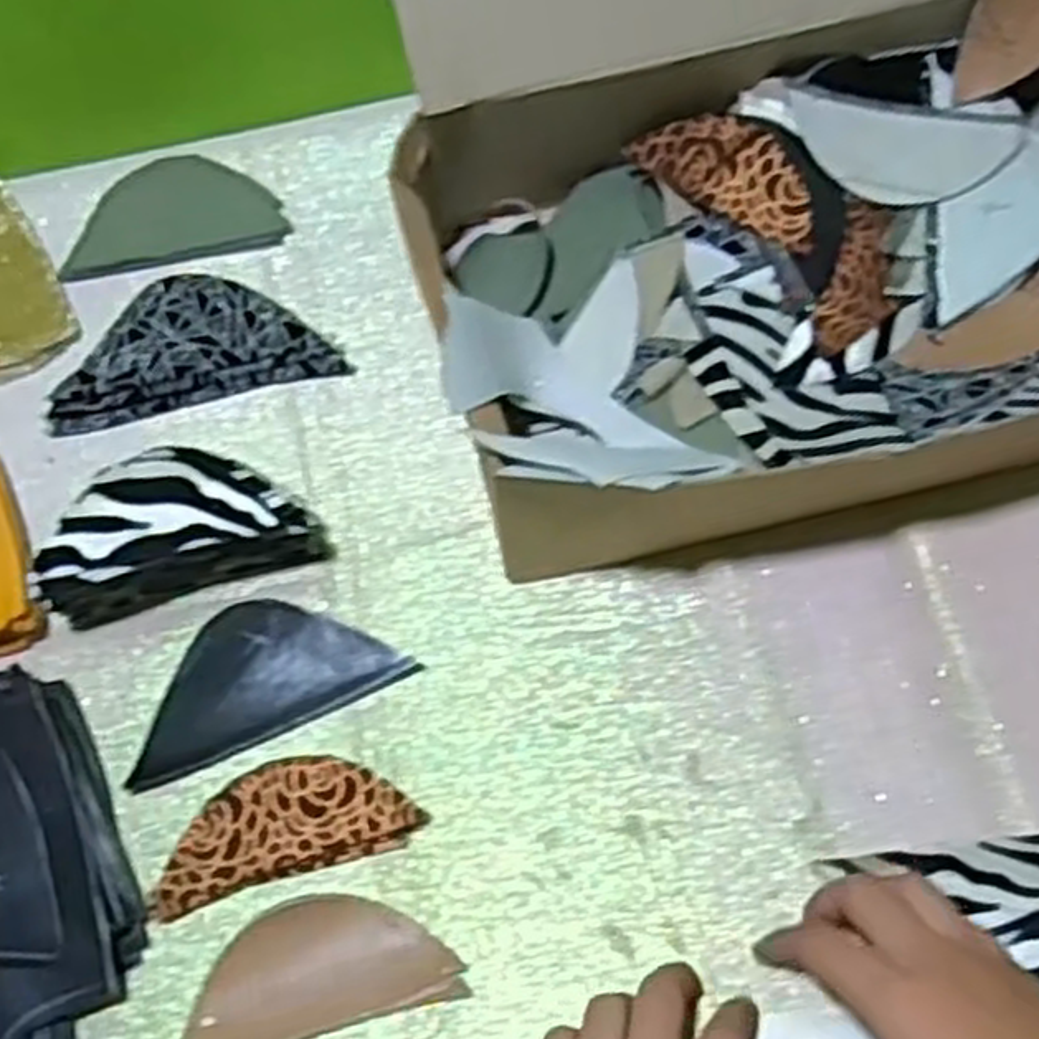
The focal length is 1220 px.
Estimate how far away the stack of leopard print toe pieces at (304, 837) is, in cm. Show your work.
Edges: (151, 906), (428, 814)
True size ≈ 12.6 cm
Size in the image = √((428 - 151)² + (906 - 814)²) = 292 px
Depth = focal length · true size / size in the image = 1220 · 12.6 / 292 = 52.6 cm
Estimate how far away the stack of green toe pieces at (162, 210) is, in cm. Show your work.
Edges: (61, 267), (291, 225)
True size ≈ 12.8 cm
Size in the image = √((291 - 61)² + (267 - 225)²) = 234 px
Depth = focal length · true size / size in the image = 1220 · 12.8 / 234 = 66.7 cm
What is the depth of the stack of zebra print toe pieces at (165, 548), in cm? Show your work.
Edges: (36, 592), (312, 512)
True size ≈ 13.1 cm
Size in the image = √((312 - 36)² + (592 - 512)²) = 287 px
Depth = focal length · true size / size in the image = 1220 · 13.1 / 287 = 55.7 cm
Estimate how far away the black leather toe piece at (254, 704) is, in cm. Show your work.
Edges: (125, 788), (412, 659)
True size ≈ 14.4 cm
Size in the image = √((412 - 125)² + (788 - 659)²) = 315 px
Depth = focal length · true size / size in the image = 1220 · 14.4 / 315 = 55.8 cm
